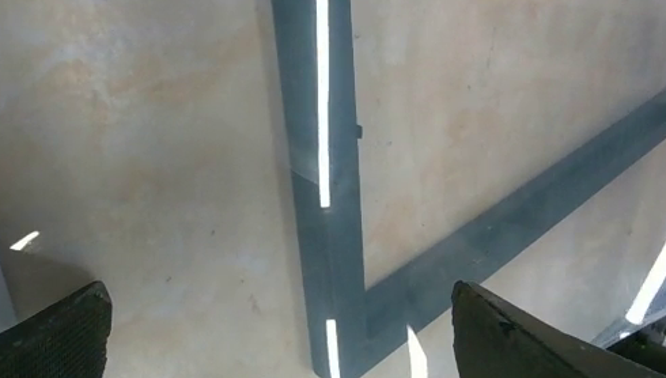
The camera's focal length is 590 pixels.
Query: What's the distance from my viewpoint to the surface at x=55, y=327?
Result: approximately 10.7 cm
Query: Please tell me the depth of the surface at x=173, y=91 as seen from the camera.
Result: approximately 14.6 cm
Query: Is it the surface at x=37, y=150 or the surface at x=267, y=95 that's farther from the camera?
Result: the surface at x=267, y=95
Query: Compared to the surface at x=286, y=339, how much farther from the lens is the surface at x=590, y=256?
Result: approximately 19.3 cm
Query: Camera-to-surface at x=371, y=22 range?
Result: approximately 18.9 cm
Query: Measure how far the surface at x=37, y=150 and the surface at x=286, y=339 are from each other.
Result: approximately 11.2 cm
Query: Quick check: how far is the surface at x=371, y=22 from the surface at x=590, y=256?
Result: approximately 27.7 cm
Query: The surface at x=267, y=95 is how far from the surface at x=173, y=91?
Result: approximately 3.0 cm
